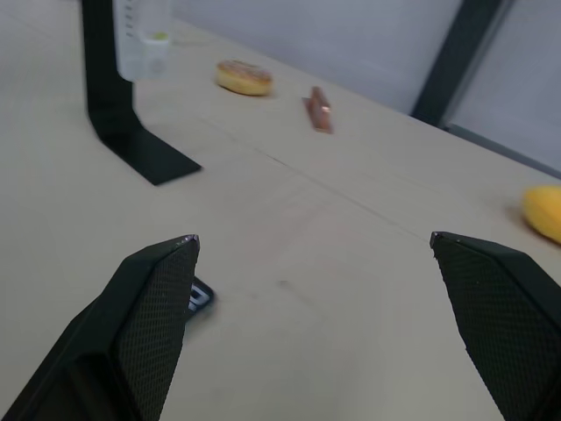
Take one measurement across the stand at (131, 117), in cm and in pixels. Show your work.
Physical span ≈ 14.8 cm
Edges: (82, 26), (166, 182)
Apparent span = √((166 − 82)² + (182 − 26)²) = 177 px
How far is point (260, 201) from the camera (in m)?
0.319
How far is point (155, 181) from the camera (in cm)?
29.8
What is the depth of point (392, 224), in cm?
34.6
